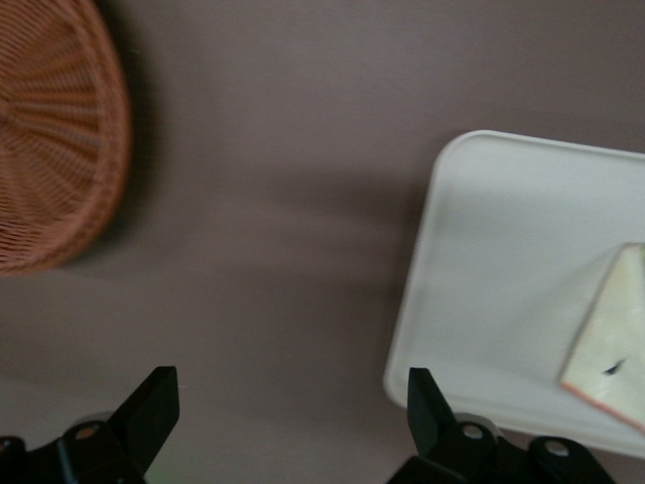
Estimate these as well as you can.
Q: In the wrist camera image, does the gripper need to move up or down to point straight at the reddish-brown wicker basket at column 51, row 130?
[A] up
[B] down
A: A
Q: How far in front of the end effector tip, along its axis, is the sandwich at column 613, row 343?
[A] 1.7 inches
[B] 6.4 inches
[C] 0.9 inches
[D] 3.3 inches
A: B
Q: What is the depth gap between the gripper fingertips and the cream tray at column 494, row 262, along the approach direction only?
[A] 3.3 inches
[B] 6.7 inches
A: B
Q: Test item: indicate whether the cream tray at column 494, row 262 is located left or right of the gripper.
[A] left
[B] right
A: B
Q: Looking at the image, how far left or right of the fingertips is the sandwich at column 613, row 343?
[A] left 10.3 inches
[B] right 10.3 inches
A: B
Q: Where does the reddish-brown wicker basket at column 51, row 130 sit, left or right, with respect to the gripper?
[A] left
[B] right
A: A
Q: What is the remaining forward travel for the fingers to reach the reddish-brown wicker basket at column 51, row 130?
[A] 7.9 inches
[B] 5.3 inches
A: A
